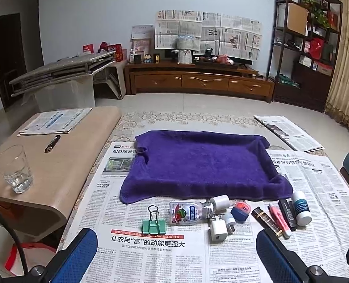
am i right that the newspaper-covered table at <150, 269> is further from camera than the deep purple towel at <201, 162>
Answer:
no
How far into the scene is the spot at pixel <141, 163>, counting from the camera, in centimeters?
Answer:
Depth: 42.8 centimeters.
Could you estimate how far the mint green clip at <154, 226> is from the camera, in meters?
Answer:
Roughly 0.312 meters.
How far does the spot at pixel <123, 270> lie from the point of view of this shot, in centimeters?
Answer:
Estimated at 24.7 centimeters.
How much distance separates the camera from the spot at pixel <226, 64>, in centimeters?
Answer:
It's 207.4 centimeters away.
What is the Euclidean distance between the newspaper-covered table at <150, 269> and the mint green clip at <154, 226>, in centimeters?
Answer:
Best guess: 8.0 centimeters.
